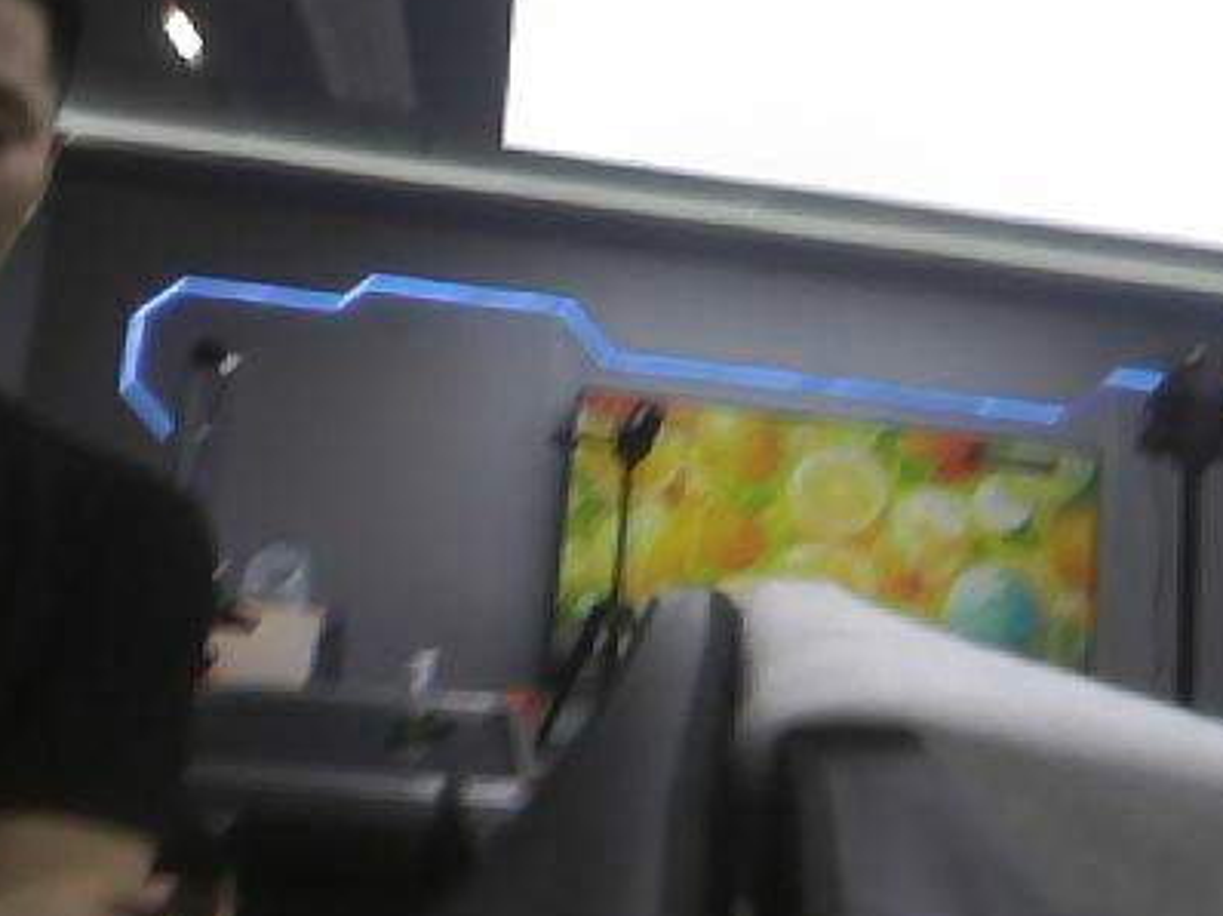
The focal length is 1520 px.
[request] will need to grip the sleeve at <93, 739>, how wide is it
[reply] 7.8 cm
